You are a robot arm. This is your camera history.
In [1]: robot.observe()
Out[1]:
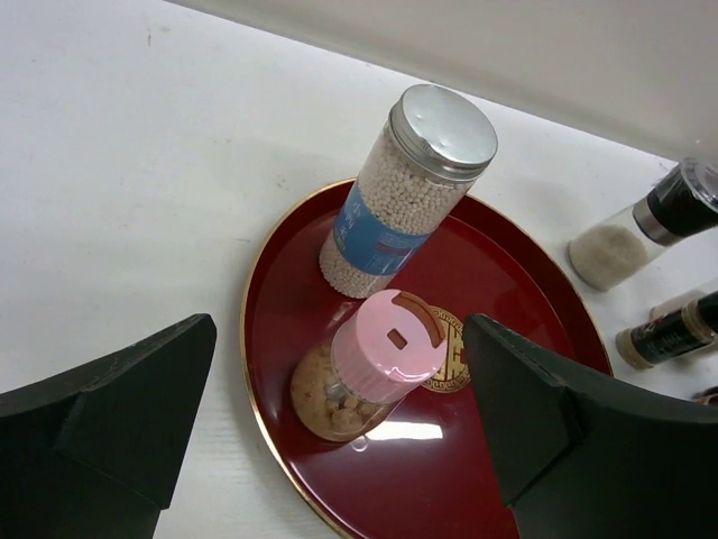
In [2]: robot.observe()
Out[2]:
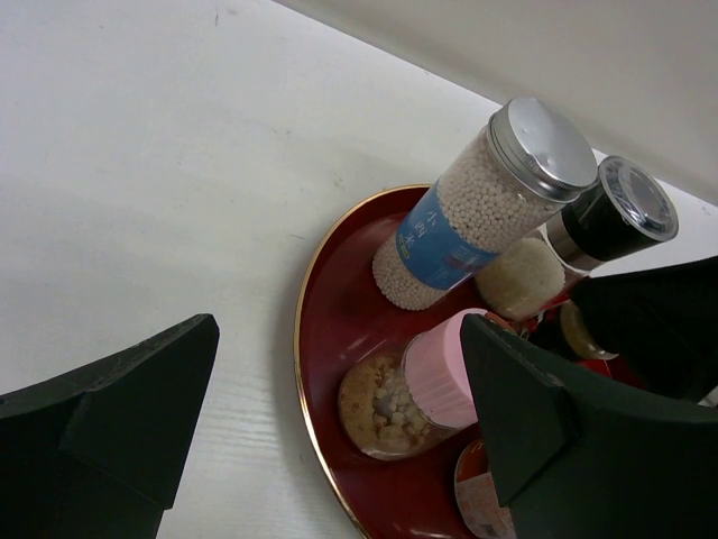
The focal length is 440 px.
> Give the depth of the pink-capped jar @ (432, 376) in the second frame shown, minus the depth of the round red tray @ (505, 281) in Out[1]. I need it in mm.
-211 millimetres
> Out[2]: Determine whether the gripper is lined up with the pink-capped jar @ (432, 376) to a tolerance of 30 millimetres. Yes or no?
No
